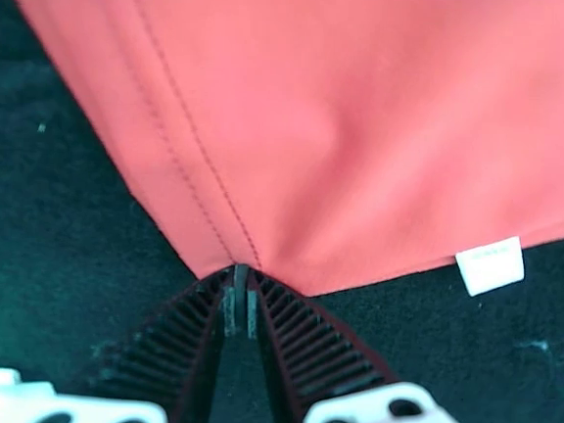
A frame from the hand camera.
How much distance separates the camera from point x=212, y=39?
105 mm.
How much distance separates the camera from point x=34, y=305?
136 mm.
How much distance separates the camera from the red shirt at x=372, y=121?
116 mm.
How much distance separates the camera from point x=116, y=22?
102 mm.
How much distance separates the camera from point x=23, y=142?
114 mm.
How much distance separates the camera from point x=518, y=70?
115 mm.
